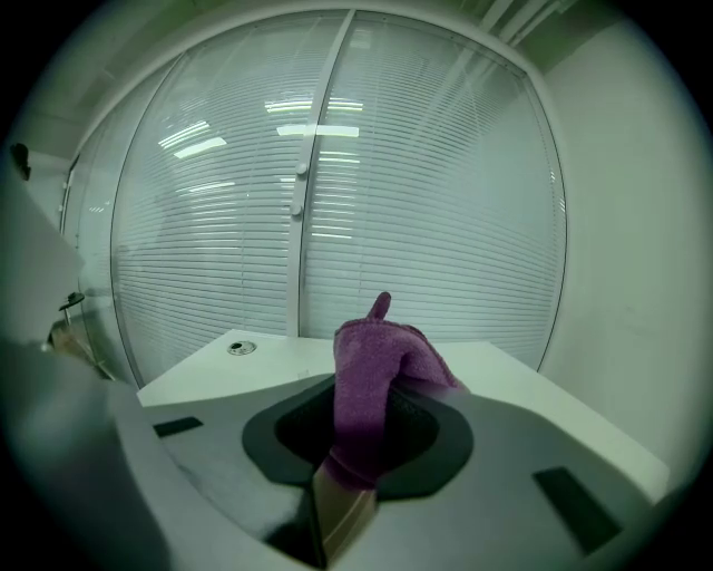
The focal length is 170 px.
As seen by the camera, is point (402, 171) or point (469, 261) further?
point (469, 261)

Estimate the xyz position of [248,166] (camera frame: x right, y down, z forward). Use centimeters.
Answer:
(-31.2, -34.3, 36.9)

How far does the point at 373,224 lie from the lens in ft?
1.409

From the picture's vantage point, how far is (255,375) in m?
0.265

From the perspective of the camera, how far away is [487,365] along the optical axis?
364 mm

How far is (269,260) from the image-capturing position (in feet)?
1.364

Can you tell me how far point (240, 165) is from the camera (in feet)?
1.202

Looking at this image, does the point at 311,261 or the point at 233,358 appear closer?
the point at 233,358

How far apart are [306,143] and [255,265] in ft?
1.178

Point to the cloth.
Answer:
[373,374]

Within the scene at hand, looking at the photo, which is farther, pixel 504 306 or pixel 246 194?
pixel 504 306

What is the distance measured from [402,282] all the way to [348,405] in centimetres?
41.6

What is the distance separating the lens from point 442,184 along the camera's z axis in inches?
16.52

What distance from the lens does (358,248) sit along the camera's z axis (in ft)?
1.434

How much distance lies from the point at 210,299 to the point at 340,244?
0.436 m

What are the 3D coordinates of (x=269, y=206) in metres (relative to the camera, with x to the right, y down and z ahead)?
(-0.239, -0.214, 0.394)

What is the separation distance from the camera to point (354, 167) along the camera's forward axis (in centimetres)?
40.0
